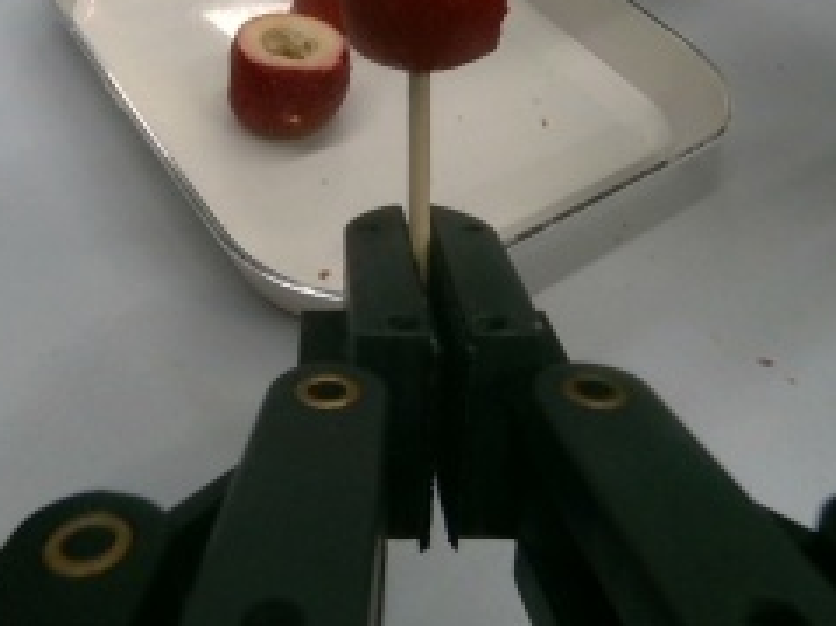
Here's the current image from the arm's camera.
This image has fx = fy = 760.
Give me the width of the fruit slice at (288, 54), please. Answer in centimetres. No need to be exact. -> 3cm.
How far is the fruit slice at (288, 54) from me, looking through this camera? Answer in centimetres. No need to be exact. -> 19cm.
What depth does the camera see the white foil-rimmed tray at (592, 99) at? Answer in centimetres. No need to be exact. -> 22cm.
